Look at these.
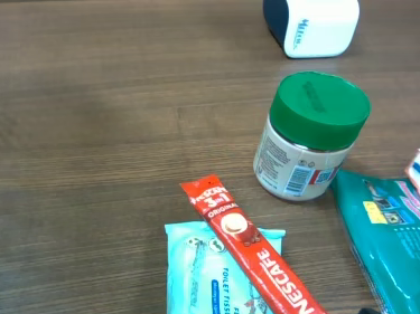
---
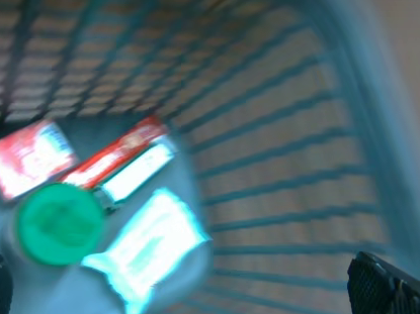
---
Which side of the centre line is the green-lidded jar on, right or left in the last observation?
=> left
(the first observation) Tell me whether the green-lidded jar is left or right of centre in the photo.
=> right
